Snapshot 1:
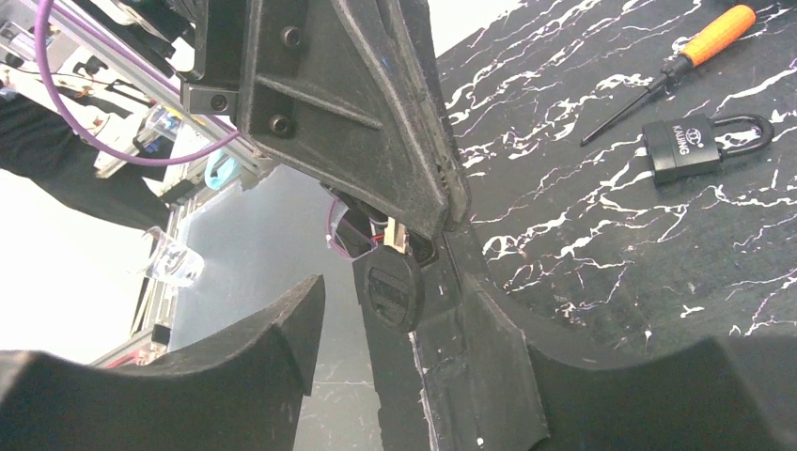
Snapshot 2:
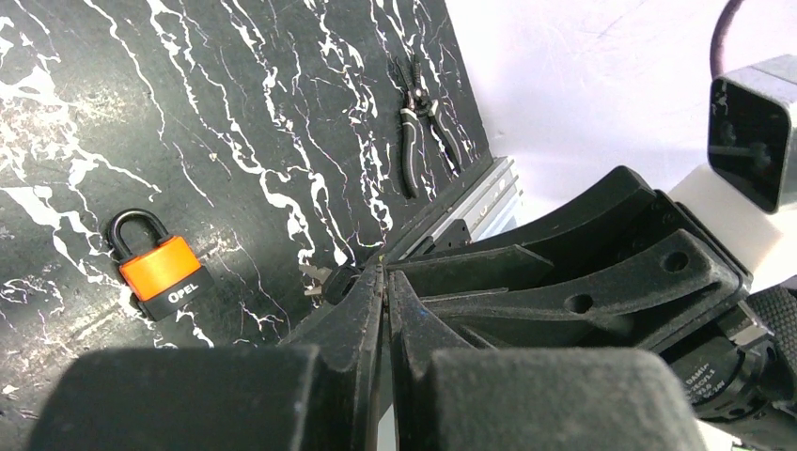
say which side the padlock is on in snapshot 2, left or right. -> left
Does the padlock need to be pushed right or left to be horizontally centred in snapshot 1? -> left
